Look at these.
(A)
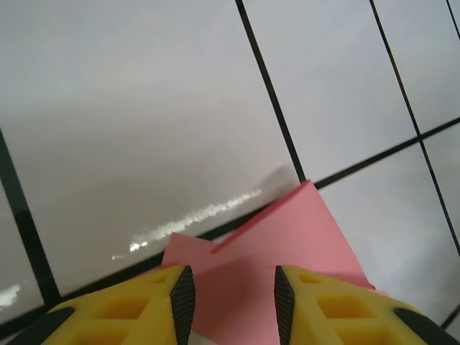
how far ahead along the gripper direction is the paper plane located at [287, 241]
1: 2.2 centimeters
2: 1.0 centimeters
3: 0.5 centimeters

1

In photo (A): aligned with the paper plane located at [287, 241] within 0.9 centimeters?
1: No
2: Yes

1

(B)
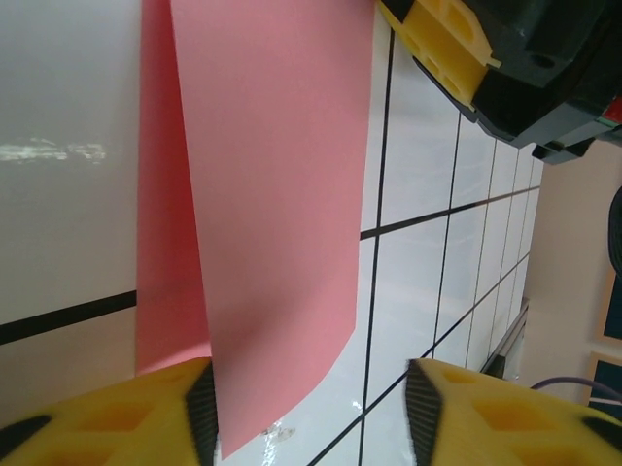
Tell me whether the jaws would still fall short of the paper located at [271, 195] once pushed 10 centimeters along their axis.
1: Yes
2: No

2

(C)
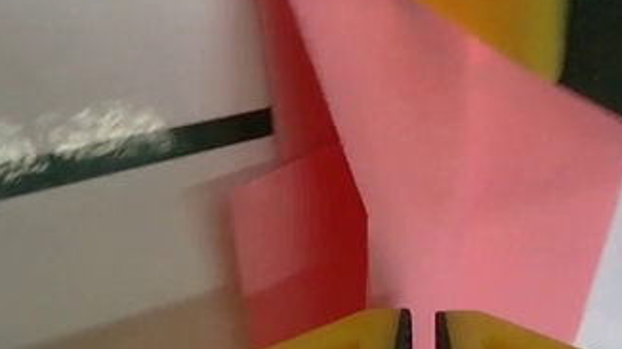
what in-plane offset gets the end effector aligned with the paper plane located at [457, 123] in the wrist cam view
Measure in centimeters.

right 0.6 centimeters; up 0.6 centimeters

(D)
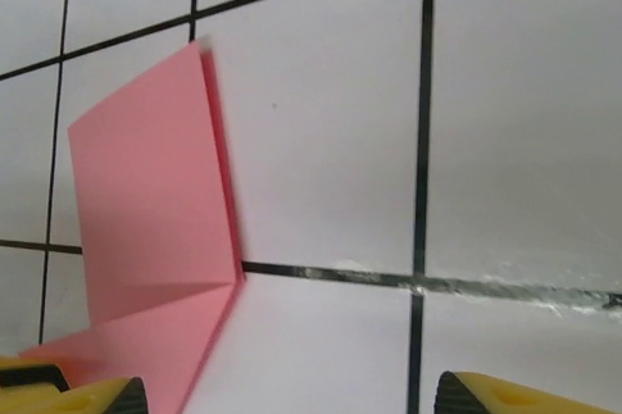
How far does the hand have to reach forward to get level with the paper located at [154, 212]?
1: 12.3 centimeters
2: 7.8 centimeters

1

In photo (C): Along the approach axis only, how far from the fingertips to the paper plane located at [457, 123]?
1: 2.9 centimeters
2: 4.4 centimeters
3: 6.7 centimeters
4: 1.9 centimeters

2

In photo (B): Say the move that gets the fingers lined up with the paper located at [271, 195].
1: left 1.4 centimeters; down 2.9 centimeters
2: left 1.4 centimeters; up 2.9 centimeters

2

